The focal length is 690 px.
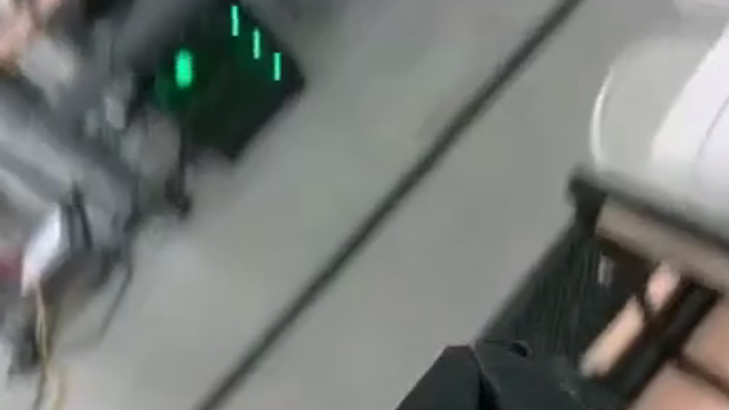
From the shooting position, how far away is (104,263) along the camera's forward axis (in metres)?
2.878

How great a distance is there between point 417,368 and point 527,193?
528 mm

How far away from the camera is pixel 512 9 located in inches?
88.73

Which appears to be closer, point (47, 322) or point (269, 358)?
point (269, 358)

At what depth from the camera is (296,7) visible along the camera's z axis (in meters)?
3.245

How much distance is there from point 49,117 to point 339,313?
1.439 m

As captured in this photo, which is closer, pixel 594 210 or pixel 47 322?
pixel 594 210

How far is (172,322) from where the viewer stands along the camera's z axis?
2.378 m

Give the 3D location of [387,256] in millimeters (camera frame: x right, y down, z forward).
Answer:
(68, 148, 1922)

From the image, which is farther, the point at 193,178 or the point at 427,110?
the point at 193,178

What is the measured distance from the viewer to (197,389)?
209.0cm

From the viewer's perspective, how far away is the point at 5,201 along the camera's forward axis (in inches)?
124.30

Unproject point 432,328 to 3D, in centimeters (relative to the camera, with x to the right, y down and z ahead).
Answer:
(17.0, 30.8, 167.8)

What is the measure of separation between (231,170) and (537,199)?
4.615 feet

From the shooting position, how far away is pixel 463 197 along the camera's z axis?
1.879 m

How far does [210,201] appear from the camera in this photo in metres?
2.688

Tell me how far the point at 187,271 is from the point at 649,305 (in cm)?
224.2

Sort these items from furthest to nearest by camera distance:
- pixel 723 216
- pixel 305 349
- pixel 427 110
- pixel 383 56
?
pixel 383 56 > pixel 427 110 > pixel 305 349 > pixel 723 216

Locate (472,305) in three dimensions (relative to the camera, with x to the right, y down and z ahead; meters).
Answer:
(0.265, 0.246, 1.648)

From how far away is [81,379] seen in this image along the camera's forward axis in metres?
2.493

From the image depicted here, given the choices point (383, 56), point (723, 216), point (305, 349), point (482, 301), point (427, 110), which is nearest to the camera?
point (723, 216)

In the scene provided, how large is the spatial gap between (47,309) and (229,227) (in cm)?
95.5

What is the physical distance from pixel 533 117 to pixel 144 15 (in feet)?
4.907
